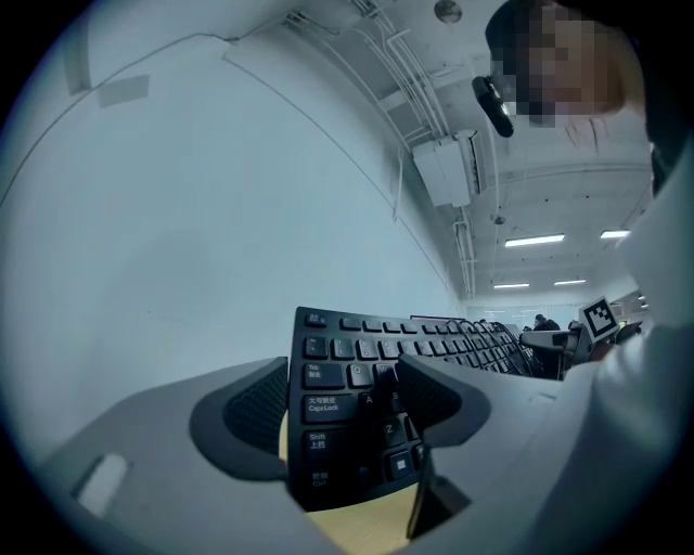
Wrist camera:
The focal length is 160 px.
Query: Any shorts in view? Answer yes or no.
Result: no
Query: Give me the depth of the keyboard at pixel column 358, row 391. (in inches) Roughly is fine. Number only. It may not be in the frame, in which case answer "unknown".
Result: 3
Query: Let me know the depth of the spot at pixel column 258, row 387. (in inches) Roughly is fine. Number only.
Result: 2
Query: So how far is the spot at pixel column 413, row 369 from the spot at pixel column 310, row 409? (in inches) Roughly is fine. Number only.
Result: 2
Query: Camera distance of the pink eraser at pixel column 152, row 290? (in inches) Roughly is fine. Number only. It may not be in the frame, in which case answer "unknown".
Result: unknown
